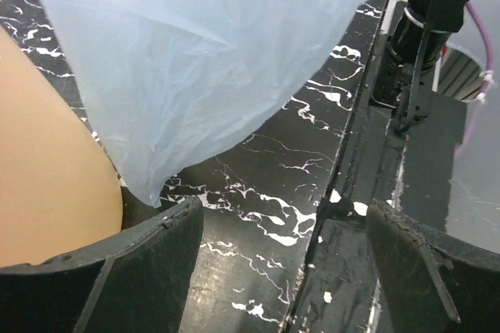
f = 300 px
> What distance along the pointing axis separates the jaws from the trash bag near (160, 109)?
7.1 cm
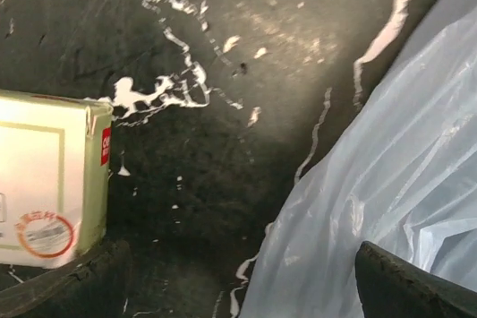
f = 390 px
> What distance along the pointing axis separates the jaws from the trash bag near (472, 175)?
3.0 cm
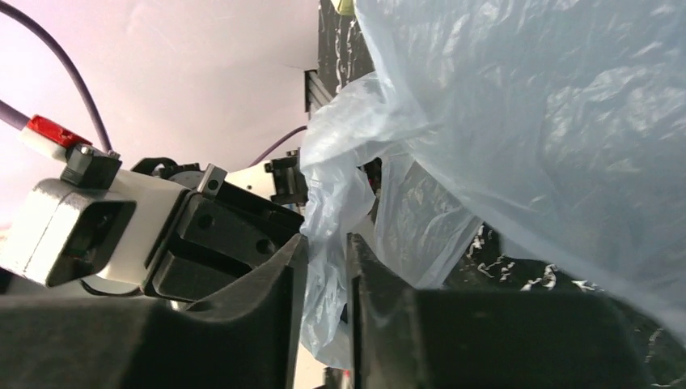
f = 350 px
> What distance along the pointing axis separates the jaws from the trash bag near (522, 93)?
9.6 cm
